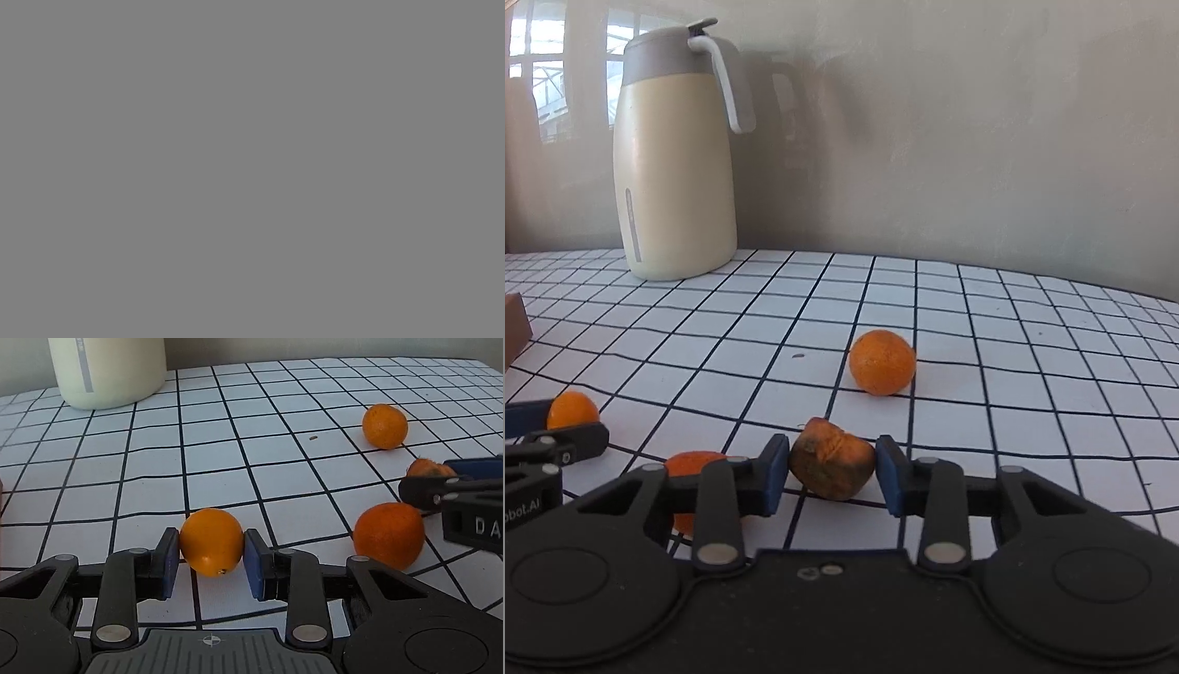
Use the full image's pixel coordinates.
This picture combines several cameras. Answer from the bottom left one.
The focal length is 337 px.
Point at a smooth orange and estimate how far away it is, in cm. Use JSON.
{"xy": [211, 542], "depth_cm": 14.2}
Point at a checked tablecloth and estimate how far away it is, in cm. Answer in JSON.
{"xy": [257, 433], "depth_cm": 29.4}
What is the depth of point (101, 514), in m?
0.22
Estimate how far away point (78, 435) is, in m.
0.31
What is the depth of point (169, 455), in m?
0.27
